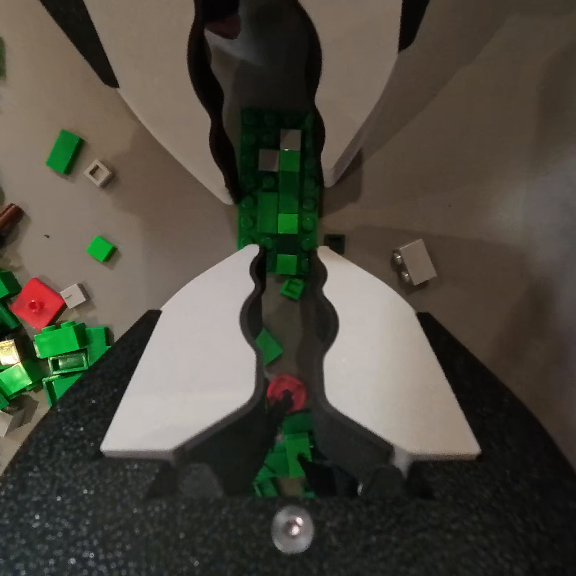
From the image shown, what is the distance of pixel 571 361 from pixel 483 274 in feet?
0.177

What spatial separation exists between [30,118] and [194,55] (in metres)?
0.091

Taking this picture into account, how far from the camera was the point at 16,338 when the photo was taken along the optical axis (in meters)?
0.145

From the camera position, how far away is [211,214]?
5.81 inches

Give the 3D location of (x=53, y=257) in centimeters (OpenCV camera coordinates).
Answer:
(-9.6, -1.3, 14.9)

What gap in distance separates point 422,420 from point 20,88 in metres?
0.182

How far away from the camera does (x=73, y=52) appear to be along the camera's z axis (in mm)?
139

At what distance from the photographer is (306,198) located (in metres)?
0.142

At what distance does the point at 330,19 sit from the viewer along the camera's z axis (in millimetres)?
86

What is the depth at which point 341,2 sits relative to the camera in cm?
8.4

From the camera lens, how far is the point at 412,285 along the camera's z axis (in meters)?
0.152

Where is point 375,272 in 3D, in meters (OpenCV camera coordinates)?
(0.037, -0.007, 0.151)

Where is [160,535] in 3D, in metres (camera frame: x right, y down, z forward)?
(-0.017, 0.033, 0.050)

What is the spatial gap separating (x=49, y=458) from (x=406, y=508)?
58 millimetres

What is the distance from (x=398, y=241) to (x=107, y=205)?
0.120m

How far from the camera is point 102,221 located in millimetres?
147

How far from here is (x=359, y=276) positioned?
0.358ft

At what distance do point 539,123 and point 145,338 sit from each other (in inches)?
6.58
